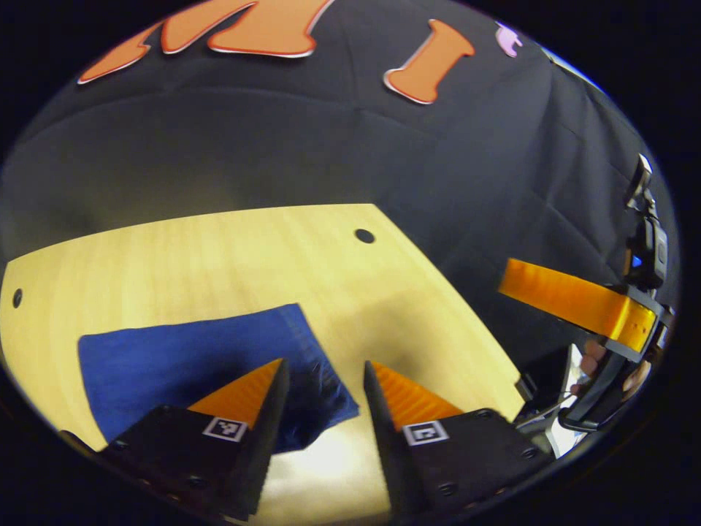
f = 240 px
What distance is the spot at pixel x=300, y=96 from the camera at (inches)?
11.5 in
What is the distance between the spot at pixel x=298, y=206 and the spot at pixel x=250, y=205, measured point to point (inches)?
4.8 in
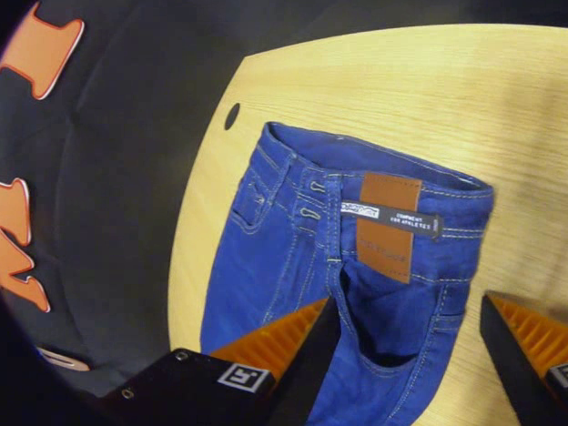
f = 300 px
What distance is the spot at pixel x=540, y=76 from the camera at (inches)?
4.0 in
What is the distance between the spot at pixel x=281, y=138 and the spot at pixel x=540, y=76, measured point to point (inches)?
9.7 in
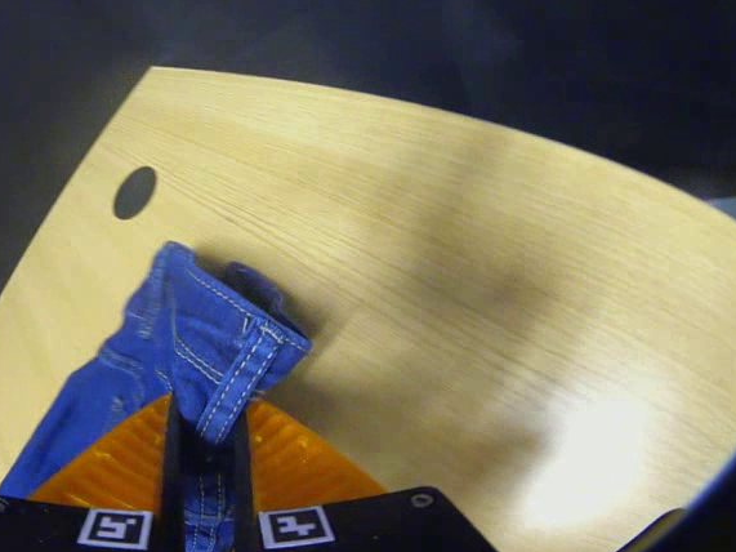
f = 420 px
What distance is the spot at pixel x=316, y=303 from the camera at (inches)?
8.2 in
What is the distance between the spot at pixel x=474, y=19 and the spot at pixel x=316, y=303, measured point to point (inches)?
18.7 in
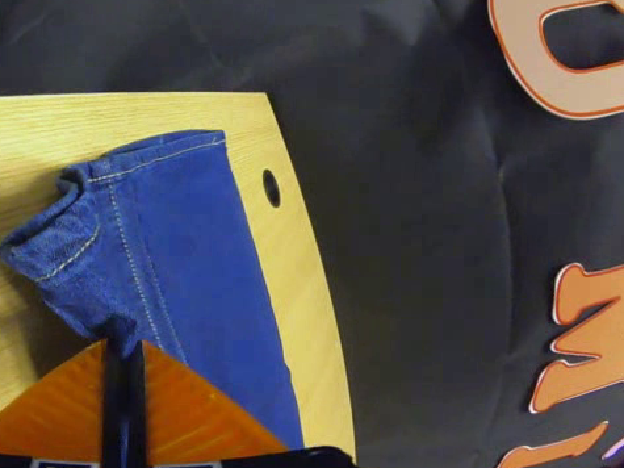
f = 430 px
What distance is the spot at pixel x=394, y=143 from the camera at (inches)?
26.9 in
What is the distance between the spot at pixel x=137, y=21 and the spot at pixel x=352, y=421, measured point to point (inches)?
42.6 in
